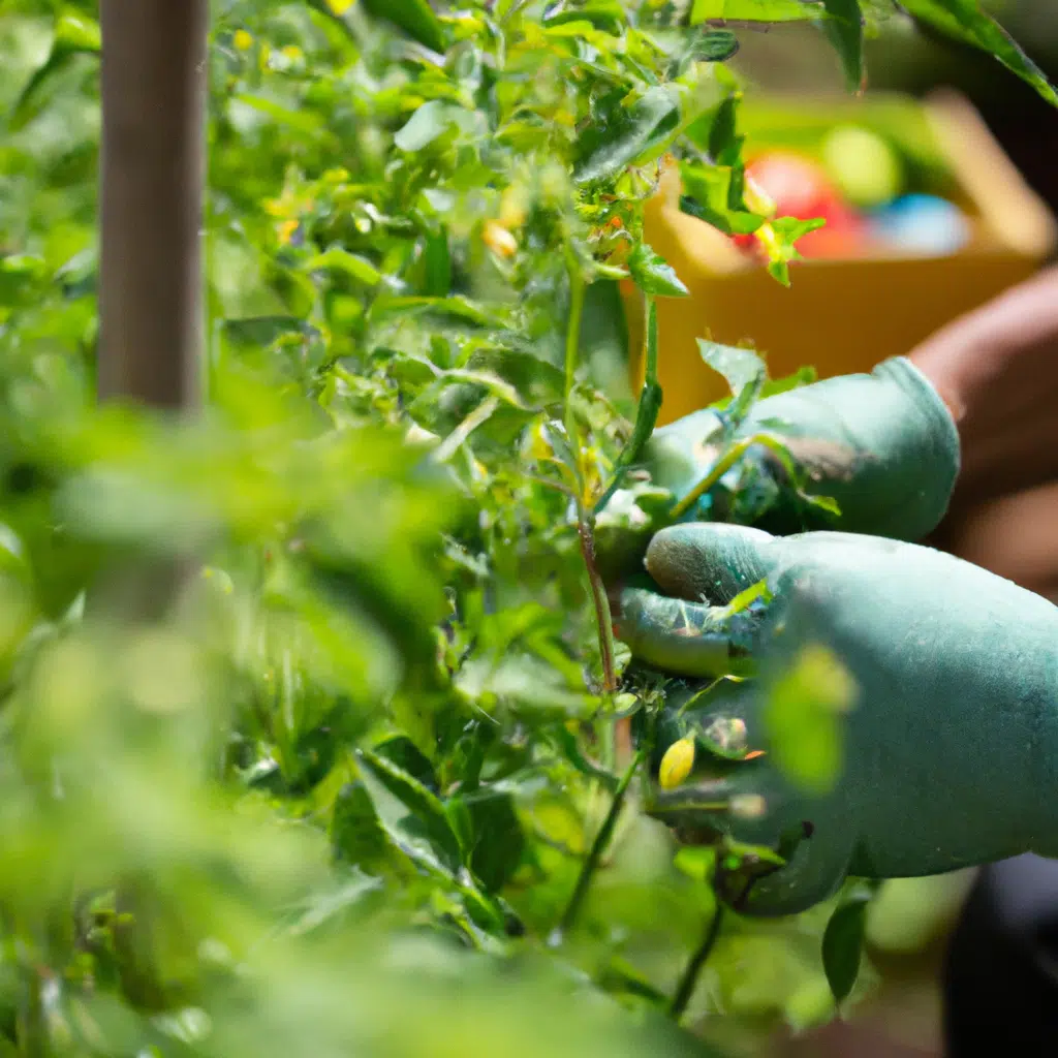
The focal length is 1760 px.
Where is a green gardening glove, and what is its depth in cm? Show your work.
Position in the image: (834, 452)
Endpoints: (648, 463), (957, 449)
Size in the image = sqrt((957 - 648)**2 + (463 - 449)**2) = 309 px
Physical size ~ 16.4 cm
Depth = focal length * physical size / size in the image = 1760 * 16.4 / 309 = 93.4 cm
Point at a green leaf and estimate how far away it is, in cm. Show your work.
Position in the image: (809, 718)
Endpoints: (804, 788), (814, 646)
Size in the image = sqrt((814 - 804)**2 + (788 - 646)**2) = 142 px
Physical size ~ 4.2 cm
Depth = focal length * physical size / size in the image = 1760 * 4.2 / 142 = 52.1 cm
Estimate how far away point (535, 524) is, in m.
0.76
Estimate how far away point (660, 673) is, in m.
0.77
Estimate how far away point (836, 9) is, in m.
0.66
